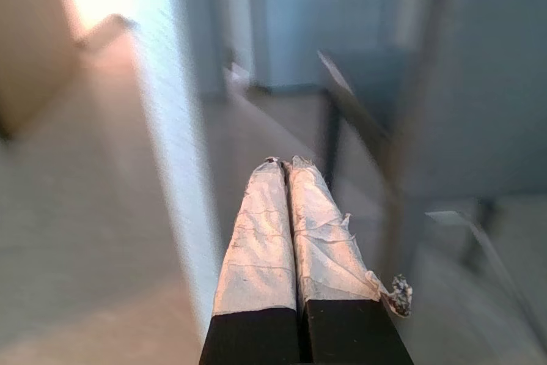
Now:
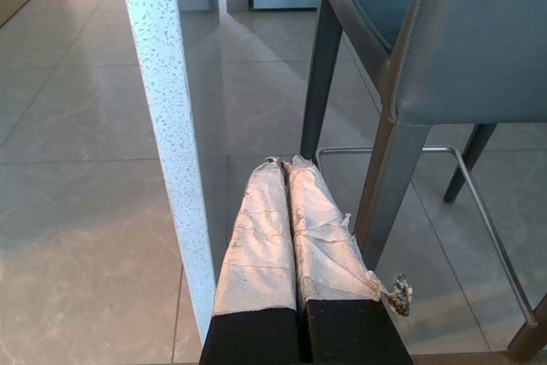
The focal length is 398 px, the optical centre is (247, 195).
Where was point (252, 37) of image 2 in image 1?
[262, 115]
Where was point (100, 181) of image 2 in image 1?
[121, 261]
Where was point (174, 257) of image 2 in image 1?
[195, 335]
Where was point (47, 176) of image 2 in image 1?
[71, 258]
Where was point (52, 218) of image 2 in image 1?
[75, 299]
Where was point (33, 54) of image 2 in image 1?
[60, 141]
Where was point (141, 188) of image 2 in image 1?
[161, 266]
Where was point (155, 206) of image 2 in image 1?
[175, 284]
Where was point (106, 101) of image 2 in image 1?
[127, 182]
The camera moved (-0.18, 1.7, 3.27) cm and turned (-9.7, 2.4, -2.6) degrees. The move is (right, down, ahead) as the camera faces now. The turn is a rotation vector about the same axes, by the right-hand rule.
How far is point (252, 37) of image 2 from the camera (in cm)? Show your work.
In image 1: (262, 115)
Lens distortion: small
Without the rotation = (262, 115) rotated by (9.7, -2.4, 2.6) degrees = (251, 42)
Disparity in y = 42 - 37 = 5 px, too small to triangulate
Estimated depth ~ 180.3 cm
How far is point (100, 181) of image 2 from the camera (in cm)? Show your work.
In image 1: (121, 261)
Lens distortion: small
Without the rotation = (121, 261) rotated by (9.7, -2.4, 2.6) degrees = (103, 187)
Disparity in y = 187 - 181 = 6 px, too small to triangulate
Estimated depth ~ 113.0 cm
